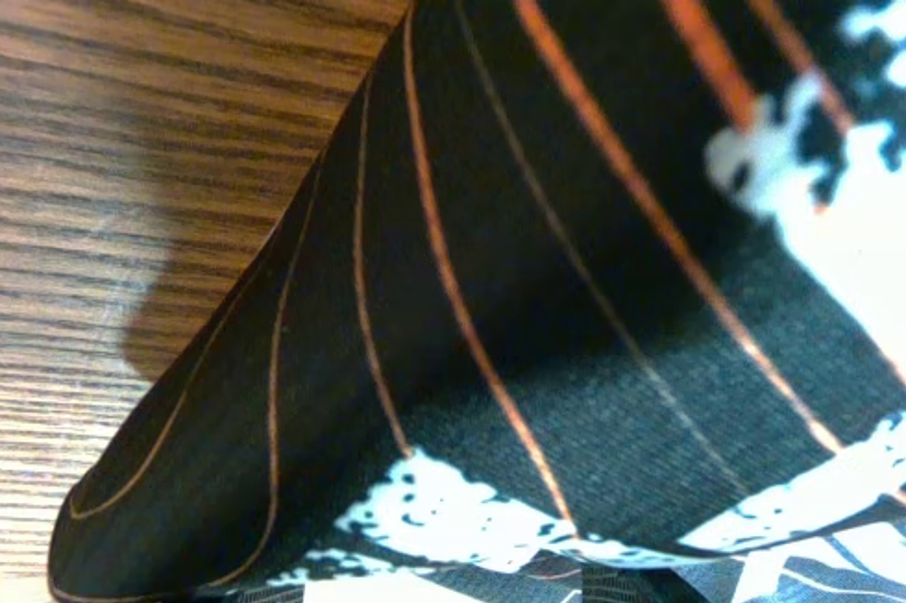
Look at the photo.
sideways move to the fabric seen at (490, 289) = Right by 0.5cm.
Wrist-cam up/down from the tool axis toward the fabric seen at (490, 289) = Up.
